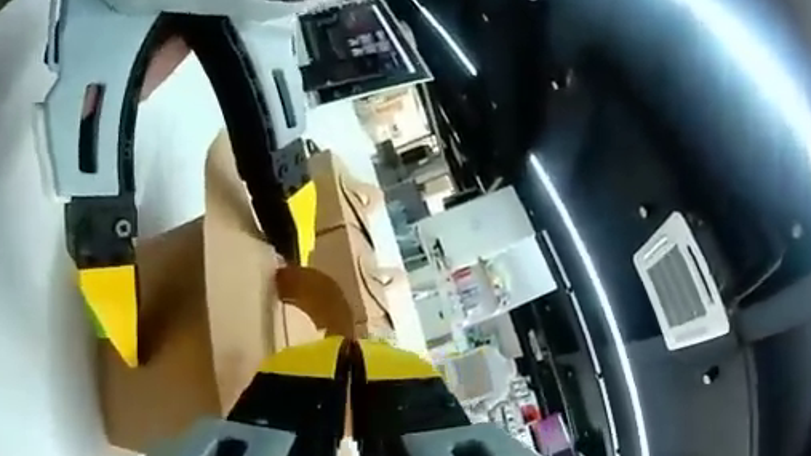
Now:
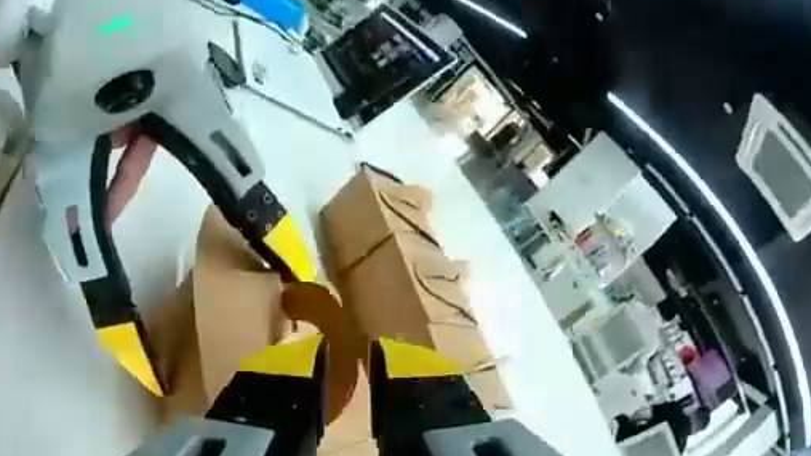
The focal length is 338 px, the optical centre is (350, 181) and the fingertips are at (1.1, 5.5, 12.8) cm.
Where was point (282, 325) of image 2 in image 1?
[273, 306]
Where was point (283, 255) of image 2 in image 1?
[299, 227]
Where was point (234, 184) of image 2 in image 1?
[277, 133]
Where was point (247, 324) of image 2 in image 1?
[247, 300]
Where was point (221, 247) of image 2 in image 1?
[227, 197]
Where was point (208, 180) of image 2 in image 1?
[245, 117]
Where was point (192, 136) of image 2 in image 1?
[257, 64]
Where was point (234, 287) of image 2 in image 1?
[238, 250]
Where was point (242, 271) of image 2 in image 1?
[245, 232]
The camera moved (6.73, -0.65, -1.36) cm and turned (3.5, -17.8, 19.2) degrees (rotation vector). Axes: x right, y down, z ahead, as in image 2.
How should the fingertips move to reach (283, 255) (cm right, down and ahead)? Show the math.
Same point in image 1: (299, 227)
Lens distortion: small
Without the rotation = (299, 227) rotated by (-3.5, 17.8, -19.2) degrees = (425, 245)
Parallax in x = 425 − 283 = 142 px
Pixels from centre = 425 − 350 = 75 px
Depth = (focal length × move right − pixels from centre × move ahead) / parallax = (338 × 6.73 − 75 × (-1.36)) / 142 = (2274.74 − (-102)) / 142 = 2376.74 / 142 = 16.7 cm
Right of the camera = (x − centre x) × depth / focal length = (283 − 350) × 16.7 / 338 = -3.3 cm
Down from the camera = (y − centre y) × depth / focal length = (255 − 181) × 16.7 / 338 = 3.7 cm
From the fingertips = (right, down, depth) − fingertips = (-3.3, 3.7, 16.7) − (1.1, 5.5, 12.8) = (-4.4, -1.8, 3.9) cm
Would the fingertips close on that exact spot? no
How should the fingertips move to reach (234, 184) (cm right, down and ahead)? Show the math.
Same point in image 1: (277, 133)
Lens distortion: small
Without the rotation = (277, 133) rotated by (-3.5, 17.8, -19.2) degrees = (373, 163)
Parallax in x = 373 − 234 = 139 px
Pixels from centre = 373 − 350 = 23 px
Depth = (focal length × move right − pixels from centre × move ahead) / parallax = (338 × 6.73 − 23 × (-1.36)) / 139 = (2274.74 − (-31.28)) / 139 = 2306.02 / 139 = 16.6 cm
Right of the camera ≈ -5.9 cm
Down from the camera ≈ 0.2 cm
From the fingertips = (right, down, depth) − fingertips = (-5.9, 0.2, 16.6) − (1.1, 5.5, 12.8) = (-7.0, -5.3, 3.8) cm
Would the fingertips close on that exact spot? no
